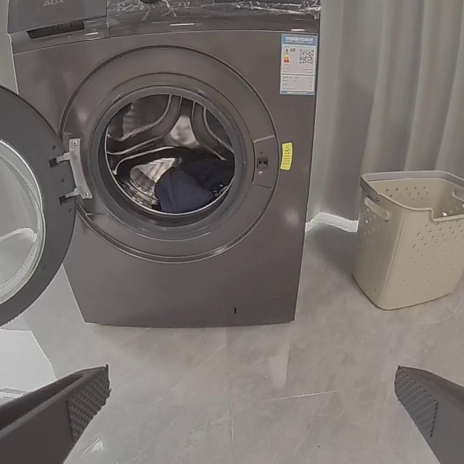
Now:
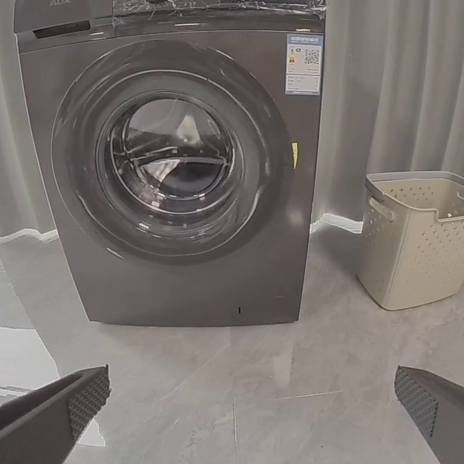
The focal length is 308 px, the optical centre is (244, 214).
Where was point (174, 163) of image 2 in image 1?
[169, 163]
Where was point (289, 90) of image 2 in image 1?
[283, 90]
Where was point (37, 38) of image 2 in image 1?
[31, 38]
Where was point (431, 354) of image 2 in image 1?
[427, 353]
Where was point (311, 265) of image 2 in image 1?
[306, 265]
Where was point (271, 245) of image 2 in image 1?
[266, 245]
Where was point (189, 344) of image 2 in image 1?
[185, 345]
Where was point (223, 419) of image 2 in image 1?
[219, 419]
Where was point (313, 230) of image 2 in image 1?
[309, 230]
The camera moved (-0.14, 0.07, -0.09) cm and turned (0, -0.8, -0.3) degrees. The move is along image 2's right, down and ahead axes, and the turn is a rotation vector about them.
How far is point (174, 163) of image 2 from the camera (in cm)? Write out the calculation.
In image 1: (169, 163)
Lens distortion: small
Without the rotation = (169, 163) rotated by (0, 0.8, 0.3) degrees = (174, 163)
Parallax in x = 174 - 174 = 0 px, too small to triangulate
Depth ≈ 62.4 cm
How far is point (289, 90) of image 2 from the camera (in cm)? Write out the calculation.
In image 1: (283, 90)
Lens distortion: too large to triangulate
Depth ≈ 53.8 cm
